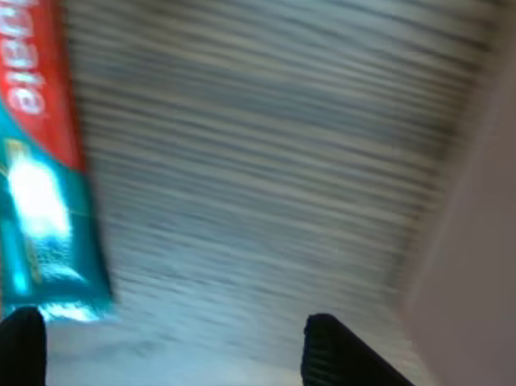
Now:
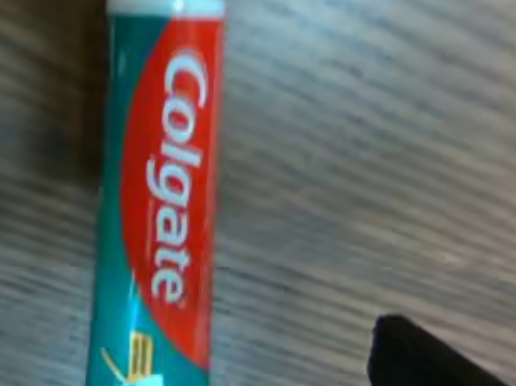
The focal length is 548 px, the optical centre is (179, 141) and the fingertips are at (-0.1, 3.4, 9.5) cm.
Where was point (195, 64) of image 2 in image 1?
out of view
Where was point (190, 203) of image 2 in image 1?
[35, 36]
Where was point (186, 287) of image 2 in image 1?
[45, 102]
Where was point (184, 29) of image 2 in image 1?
out of view
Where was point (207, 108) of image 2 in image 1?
out of view
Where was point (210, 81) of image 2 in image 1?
out of view
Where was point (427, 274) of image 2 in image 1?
[254, 90]
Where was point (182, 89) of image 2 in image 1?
out of view
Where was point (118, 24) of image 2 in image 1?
out of view
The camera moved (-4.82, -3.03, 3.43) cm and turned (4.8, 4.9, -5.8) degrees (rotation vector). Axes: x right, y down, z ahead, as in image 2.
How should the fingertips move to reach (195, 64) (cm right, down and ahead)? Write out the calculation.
In image 1: out of view, so can't triangulate
Depth ≈ 9.3 cm
Right of the camera = (x − centre x) × depth ÷ focal length = (195 − 179) × 9.3 ÷ 548 = 0.3 cm
Down from the camera = (y − centre y) × depth ÷ focal length = (64 − 141) × 9.3 ÷ 548 = -1.3 cm
From the fingertips = (right, down, depth) − fingertips = (0.3, -1.3, 9.3) − (-0.1, 3.4, 9.5) = (0.4, -4.7, -0.2) cm
Would closing now pinch that exact spot? no
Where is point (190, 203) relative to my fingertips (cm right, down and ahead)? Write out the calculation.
In image 1: (35, 36)
Lens distortion: small
With the camera's turn undone = (35, 36) rotated by (-4.8, -4.9, 5.8) degrees = (-5, 64)
Shift in x = -5 − 190 = -195 px
Pixels from centre = -5 − 179 = -184 px
Depth = (focal length × move right − pixels from centre × move ahead) ÷ shift = (548 × (-4.82) − (-184) × 3.43) ÷ (-195) = (-2641.36 − (-631.12)) ÷ (-195) = -2010.24 ÷ (-195) = 10.3 cm
Right of the camera = (x − centre x) × depth ÷ focal length = (190 − 179) × 10.3 ÷ 548 = 0.2 cm
Down from the camera = (y − centre y) × depth ÷ focal length = (203 − 141) × 10.3 ÷ 548 = 1.2 cm
From the fingertips = (right, down, depth) − fingertips = (0.2, 1.2, 10.3) − (-0.1, 3.4, 9.5) = (0.3, -2.2, 0.8) cm
Would closing now pinch that exact spot? no
